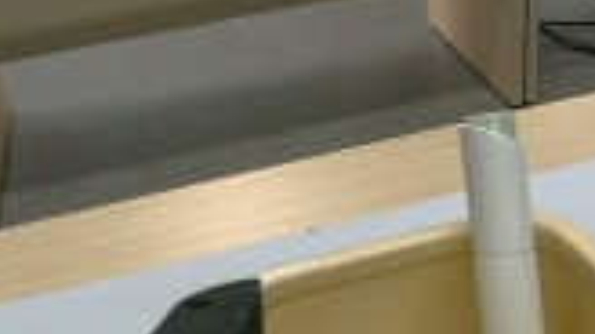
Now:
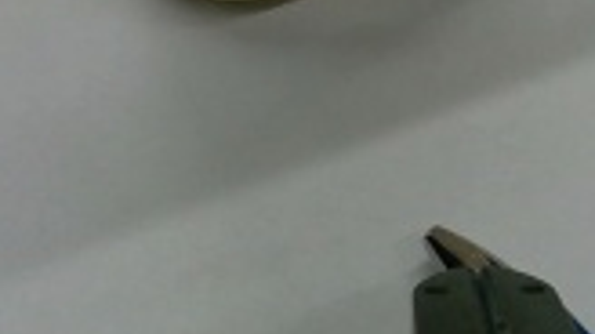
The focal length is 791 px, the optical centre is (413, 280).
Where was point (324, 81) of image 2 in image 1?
out of view
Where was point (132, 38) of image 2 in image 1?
out of view
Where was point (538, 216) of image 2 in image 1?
out of view
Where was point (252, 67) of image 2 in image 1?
out of view
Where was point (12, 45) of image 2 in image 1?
out of view
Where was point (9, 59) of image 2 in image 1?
out of view
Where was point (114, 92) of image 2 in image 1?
out of view
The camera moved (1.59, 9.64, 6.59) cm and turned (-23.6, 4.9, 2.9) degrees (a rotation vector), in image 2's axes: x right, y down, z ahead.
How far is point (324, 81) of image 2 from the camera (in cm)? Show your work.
Match in image 1: out of view, so can't triangulate
Estimated depth ≈ 13.9 cm
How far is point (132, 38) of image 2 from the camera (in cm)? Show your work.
Match in image 1: out of view, so can't triangulate
Estimated depth ≈ 14.5 cm
